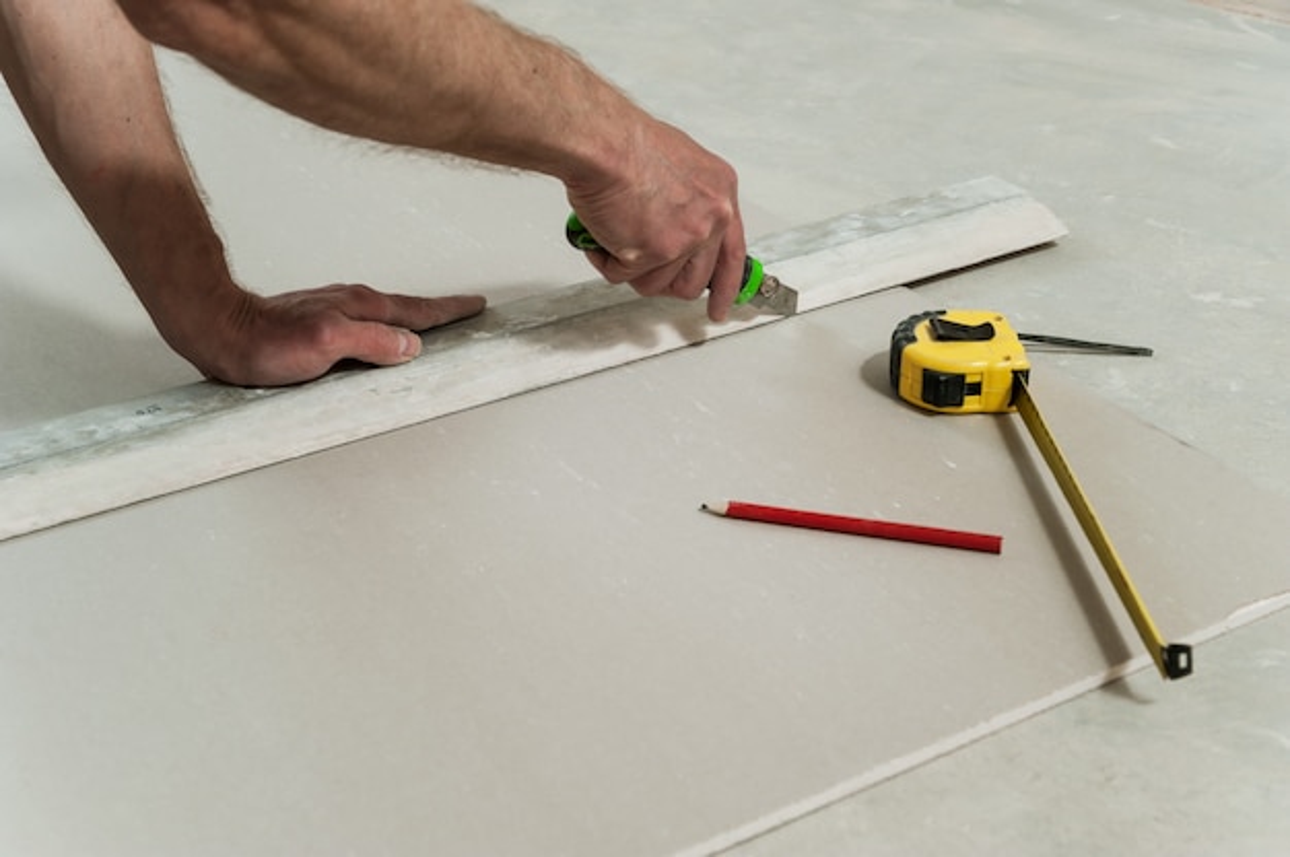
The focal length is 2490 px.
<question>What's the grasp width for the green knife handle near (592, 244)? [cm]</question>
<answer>2.7</answer>
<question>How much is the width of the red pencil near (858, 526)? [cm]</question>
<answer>0.9</answer>
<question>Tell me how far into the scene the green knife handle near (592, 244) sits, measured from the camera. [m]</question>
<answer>1.443</answer>
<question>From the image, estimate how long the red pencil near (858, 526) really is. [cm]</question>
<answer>16.0</answer>
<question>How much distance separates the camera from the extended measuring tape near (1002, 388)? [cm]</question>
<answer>142.4</answer>
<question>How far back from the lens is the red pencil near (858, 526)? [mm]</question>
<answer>1328</answer>
